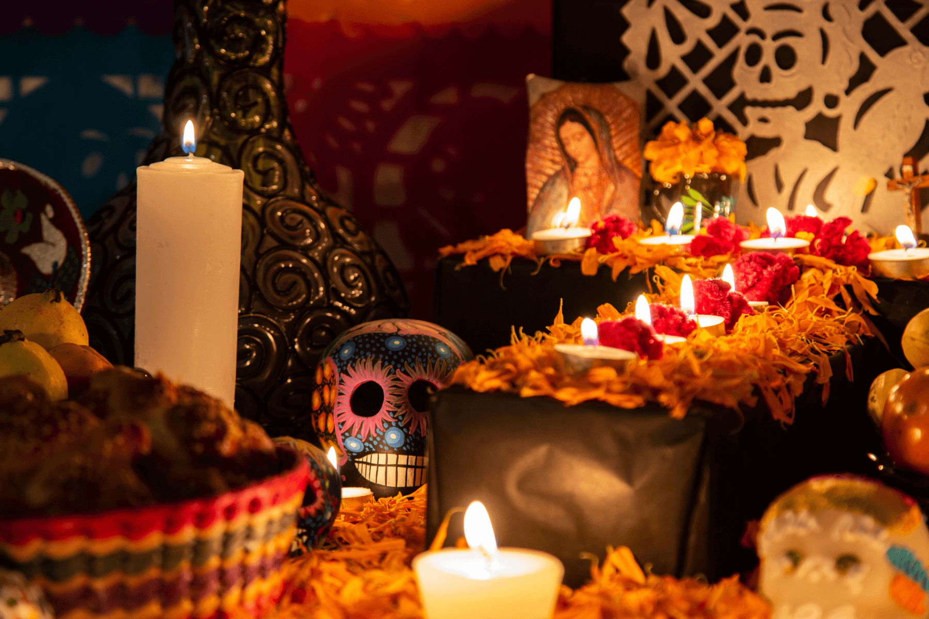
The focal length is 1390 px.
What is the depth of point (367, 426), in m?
0.792
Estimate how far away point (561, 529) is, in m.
0.635
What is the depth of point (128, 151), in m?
1.180
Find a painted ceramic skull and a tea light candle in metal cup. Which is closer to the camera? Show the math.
Painted ceramic skull: at (383, 399), depth ≈ 79.6 cm
Tea light candle in metal cup: at (592, 353), depth ≈ 64.3 cm
Comparison: 64.3 < 79.6
Answer: tea light candle in metal cup
